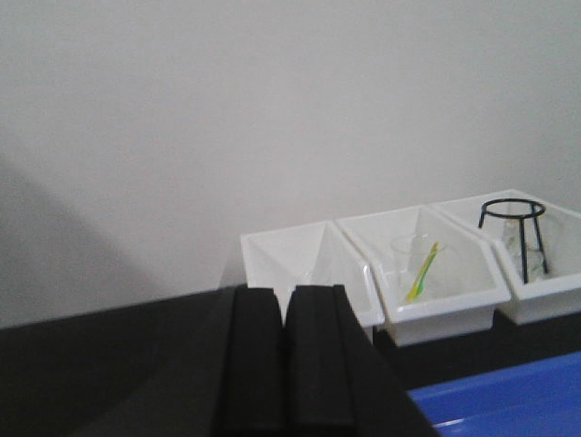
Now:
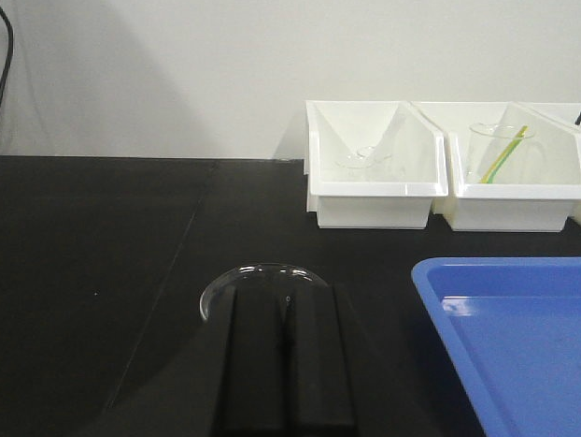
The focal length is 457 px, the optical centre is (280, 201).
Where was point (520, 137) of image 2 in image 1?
[435, 251]
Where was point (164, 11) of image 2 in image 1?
[91, 175]
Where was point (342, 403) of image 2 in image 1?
on the gripper
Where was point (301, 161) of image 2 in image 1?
hidden
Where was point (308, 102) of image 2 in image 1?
[243, 237]
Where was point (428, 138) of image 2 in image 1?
[355, 265]
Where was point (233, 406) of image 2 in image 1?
on the gripper
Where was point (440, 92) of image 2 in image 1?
[360, 202]
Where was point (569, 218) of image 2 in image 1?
[494, 312]
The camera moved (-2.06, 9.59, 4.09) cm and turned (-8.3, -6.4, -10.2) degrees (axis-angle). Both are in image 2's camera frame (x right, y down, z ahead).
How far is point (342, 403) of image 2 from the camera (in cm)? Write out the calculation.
Match in image 1: it moves with the camera, so can't triangulate
Depth ≈ 7.2 cm
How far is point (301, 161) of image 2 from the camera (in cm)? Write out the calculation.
Match in image 1: hidden, so can't triangulate
Depth ≈ 77.9 cm
